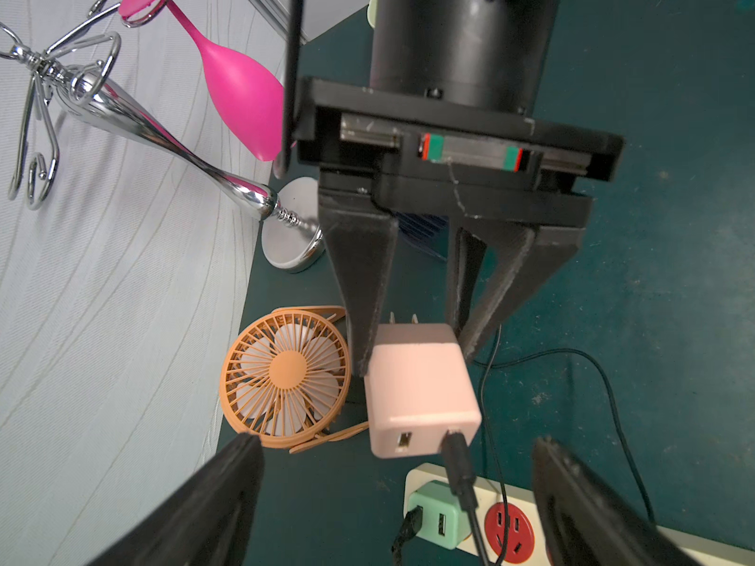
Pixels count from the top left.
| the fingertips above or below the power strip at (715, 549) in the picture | Above. |
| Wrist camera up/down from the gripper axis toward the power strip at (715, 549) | Down. |
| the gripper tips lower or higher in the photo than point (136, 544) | Higher. |
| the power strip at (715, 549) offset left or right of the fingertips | Right by 200 millimeters. |
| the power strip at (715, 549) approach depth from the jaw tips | 42 millimeters. |
